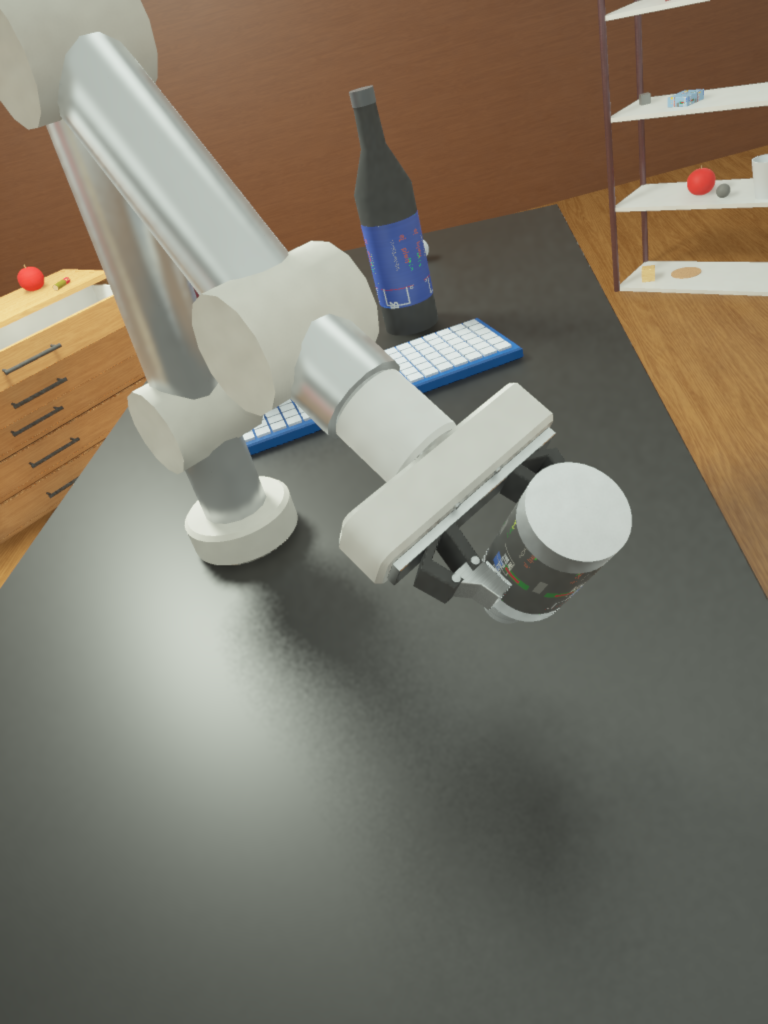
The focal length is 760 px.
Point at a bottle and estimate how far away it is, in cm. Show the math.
Position in the image: (391, 226)
Opposite edges: (359, 216), (415, 205)
Apparent size = sqrt((415 - 359)^2 + (216 - 205)^2) = 57 px
Actual size ≈ 7.3 cm
Depth = focal length * actual size / apparent size = 760 * 7.3 / 57 = 97.3 cm
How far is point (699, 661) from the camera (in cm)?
48.7
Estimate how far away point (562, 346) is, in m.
0.906
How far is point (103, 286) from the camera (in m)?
2.253
